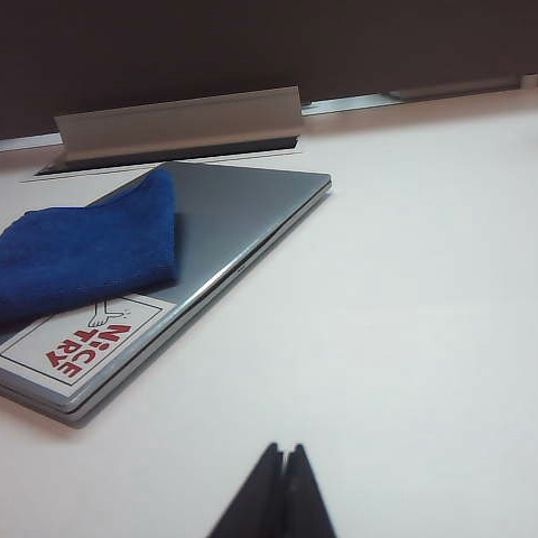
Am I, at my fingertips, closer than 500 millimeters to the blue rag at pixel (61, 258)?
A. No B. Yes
B
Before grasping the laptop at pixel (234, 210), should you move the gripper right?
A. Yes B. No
B
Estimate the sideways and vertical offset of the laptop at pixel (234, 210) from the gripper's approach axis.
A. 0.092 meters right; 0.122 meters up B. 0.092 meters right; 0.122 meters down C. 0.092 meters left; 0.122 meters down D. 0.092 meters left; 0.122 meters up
C
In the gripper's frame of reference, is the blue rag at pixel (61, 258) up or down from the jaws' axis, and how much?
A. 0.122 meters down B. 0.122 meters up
A
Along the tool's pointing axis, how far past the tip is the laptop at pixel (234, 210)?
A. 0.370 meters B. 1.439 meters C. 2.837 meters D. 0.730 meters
A
